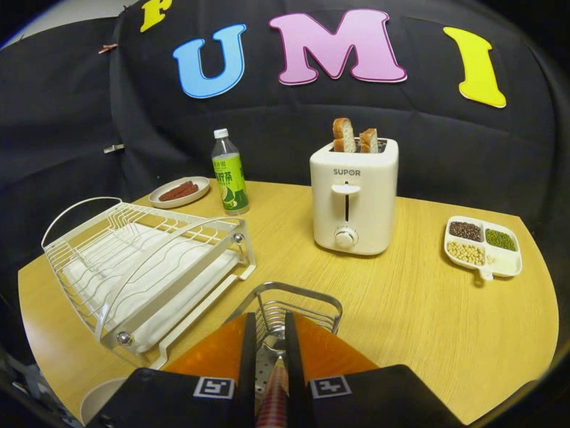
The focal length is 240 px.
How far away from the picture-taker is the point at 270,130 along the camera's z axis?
0.647m

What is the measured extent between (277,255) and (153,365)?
10.41 inches

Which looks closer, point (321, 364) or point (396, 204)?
point (321, 364)

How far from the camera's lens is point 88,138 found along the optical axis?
2.434 feet

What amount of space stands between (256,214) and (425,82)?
0.570 meters

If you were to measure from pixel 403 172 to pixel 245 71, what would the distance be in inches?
21.87

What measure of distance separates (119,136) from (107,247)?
30.83 inches

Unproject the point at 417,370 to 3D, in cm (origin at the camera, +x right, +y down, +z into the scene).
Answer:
(13.8, 17.8, 15.7)

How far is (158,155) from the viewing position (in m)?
0.887

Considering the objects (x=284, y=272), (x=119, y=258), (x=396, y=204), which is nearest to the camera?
(x=284, y=272)

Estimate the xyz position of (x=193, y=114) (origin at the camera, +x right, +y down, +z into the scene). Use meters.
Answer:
(-0.316, -0.406, 0.719)

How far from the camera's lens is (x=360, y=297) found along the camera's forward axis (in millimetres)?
271

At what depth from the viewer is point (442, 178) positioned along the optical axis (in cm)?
52.0

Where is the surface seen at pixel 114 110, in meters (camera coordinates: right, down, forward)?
(-0.799, -0.583, 0.796)

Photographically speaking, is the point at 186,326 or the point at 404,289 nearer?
the point at 186,326

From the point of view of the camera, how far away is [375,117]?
20.47 inches

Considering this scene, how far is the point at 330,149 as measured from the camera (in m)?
0.359

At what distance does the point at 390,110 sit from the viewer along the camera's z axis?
0.494m

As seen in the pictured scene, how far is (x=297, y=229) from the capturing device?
1.463 ft

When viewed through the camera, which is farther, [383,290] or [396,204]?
[396,204]

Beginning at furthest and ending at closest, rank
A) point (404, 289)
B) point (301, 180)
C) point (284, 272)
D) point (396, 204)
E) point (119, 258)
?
point (301, 180), point (396, 204), point (119, 258), point (284, 272), point (404, 289)

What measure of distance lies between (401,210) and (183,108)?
794 mm

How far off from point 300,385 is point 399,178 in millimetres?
616
